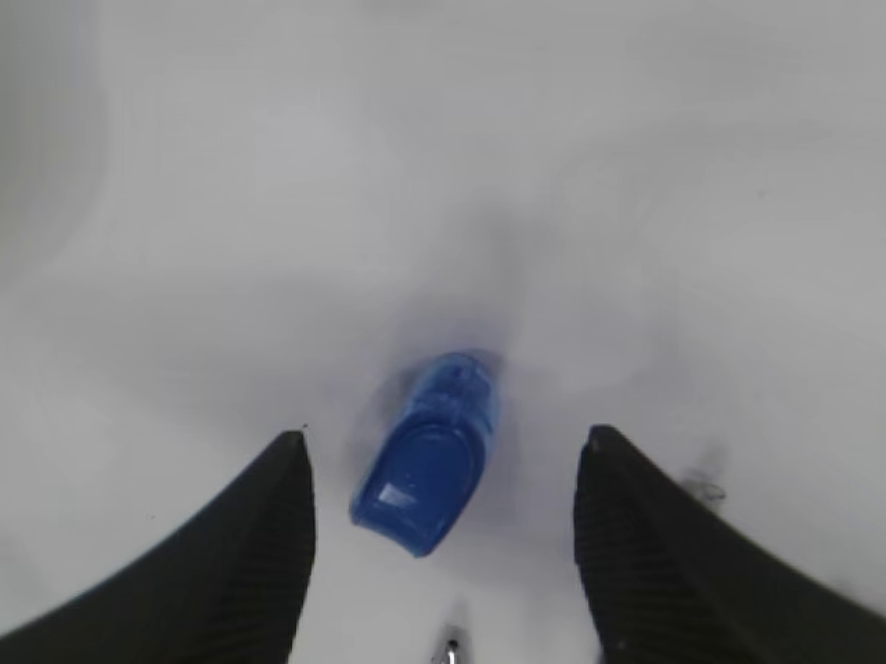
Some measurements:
<question>How wide does the hand have to open to take the blue pencil sharpener? Tell me briefly.</question>
<answer>Roughly 0.019 m.</answer>
<question>Check the length of the blue pencil sharpener. Tell me briefly.</question>
<answer>Around 0.044 m, longest side.</answer>
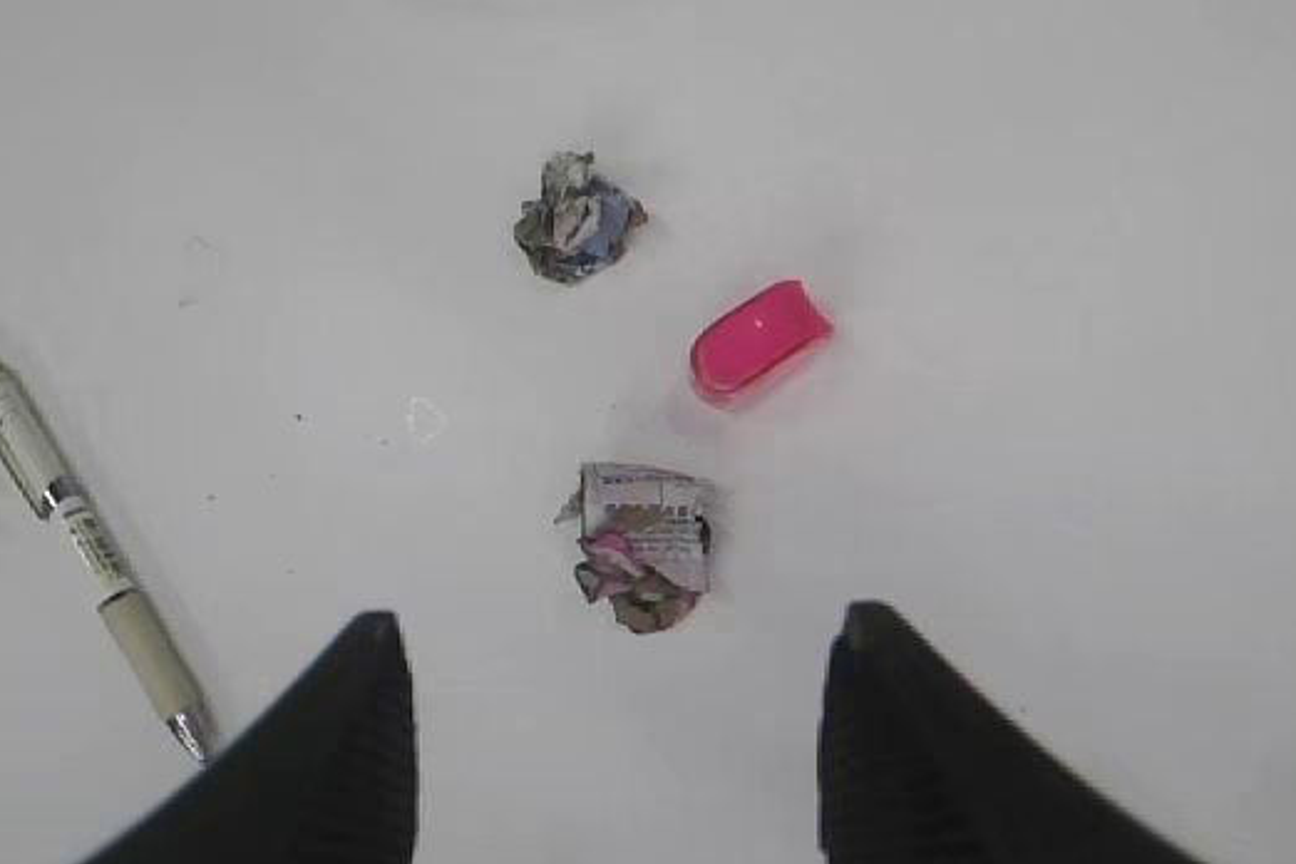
<question>How wide does the hand have to open to take the pink sharpener? Tell me briefly.</question>
<answer>Roughly 0.020 m.</answer>
<question>Check the length of the pink sharpener. Tell me briefly.</question>
<answer>Around 0.039 m, longest side.</answer>
